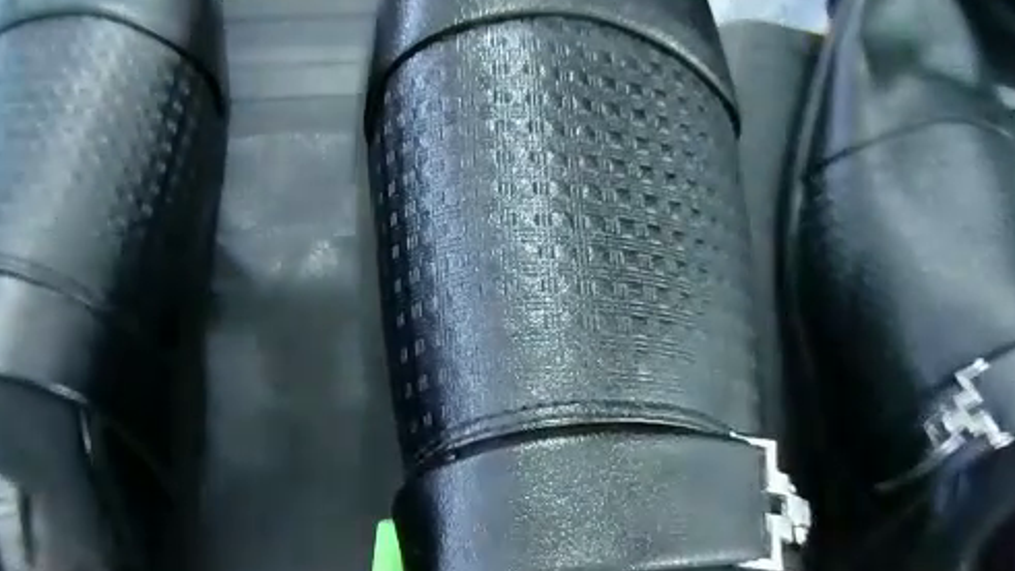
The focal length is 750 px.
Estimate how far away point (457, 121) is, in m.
0.12
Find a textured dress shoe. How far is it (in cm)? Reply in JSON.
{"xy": [34, 375], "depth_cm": 13.0}
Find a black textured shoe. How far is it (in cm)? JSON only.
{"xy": [567, 296], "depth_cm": 10.9}
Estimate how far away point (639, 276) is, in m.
0.11
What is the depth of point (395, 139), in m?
0.13
